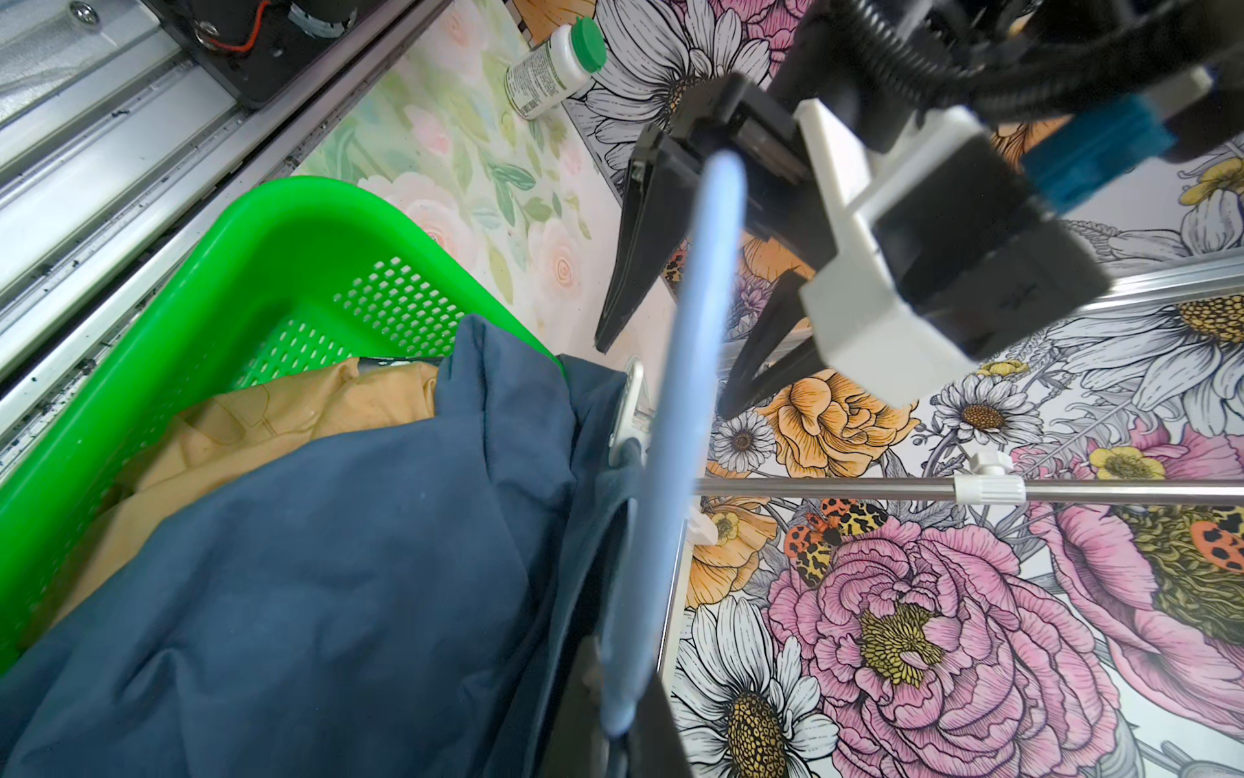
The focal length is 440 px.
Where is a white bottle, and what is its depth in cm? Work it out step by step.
Pixel: (546, 76)
Opposite edges: (512, 105), (600, 31)
Size in pixels = sqrt((600 - 512)**2 + (105 - 31)**2) = 115 px
Real size ~ 11.0 cm
Depth = focal length * real size / size in pixels = 440 * 11.0 / 115 = 42.1 cm
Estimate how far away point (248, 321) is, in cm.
26.1
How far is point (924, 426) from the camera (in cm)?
68.4
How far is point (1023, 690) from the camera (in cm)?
48.8
